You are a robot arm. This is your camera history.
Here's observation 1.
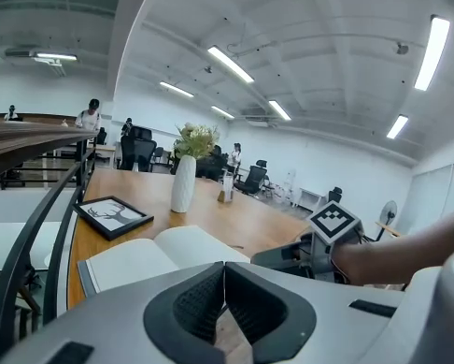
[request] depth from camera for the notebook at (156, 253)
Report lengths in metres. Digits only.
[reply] 0.25
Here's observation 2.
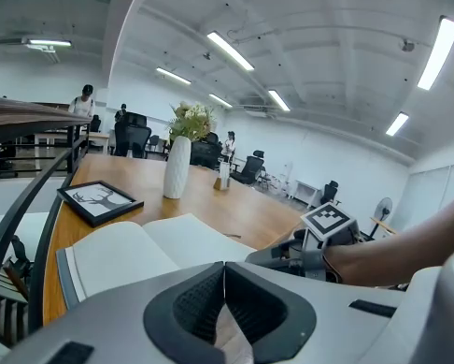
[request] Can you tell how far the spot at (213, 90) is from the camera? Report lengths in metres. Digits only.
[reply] 5.20
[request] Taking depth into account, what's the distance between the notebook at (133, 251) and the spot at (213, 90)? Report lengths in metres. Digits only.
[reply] 6.29
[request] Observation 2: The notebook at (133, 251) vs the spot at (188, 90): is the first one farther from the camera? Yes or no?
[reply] No.
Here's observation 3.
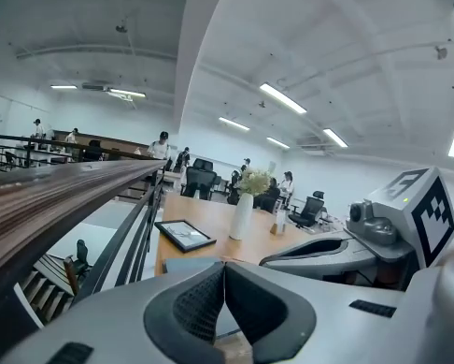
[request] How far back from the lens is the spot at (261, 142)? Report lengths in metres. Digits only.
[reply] 6.42
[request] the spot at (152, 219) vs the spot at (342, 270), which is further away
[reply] spot at (152, 219)
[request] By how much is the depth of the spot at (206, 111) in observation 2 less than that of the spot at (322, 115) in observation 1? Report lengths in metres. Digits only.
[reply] 3.86
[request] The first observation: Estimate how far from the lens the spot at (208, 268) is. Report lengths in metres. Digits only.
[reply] 0.09
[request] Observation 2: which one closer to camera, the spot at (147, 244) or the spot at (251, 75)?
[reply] spot at (147, 244)
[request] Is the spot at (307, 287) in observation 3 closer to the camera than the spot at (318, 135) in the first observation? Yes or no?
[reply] Yes.
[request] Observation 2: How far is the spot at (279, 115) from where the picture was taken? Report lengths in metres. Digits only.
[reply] 5.29
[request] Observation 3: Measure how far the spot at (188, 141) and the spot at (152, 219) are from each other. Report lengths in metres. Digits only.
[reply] 4.66
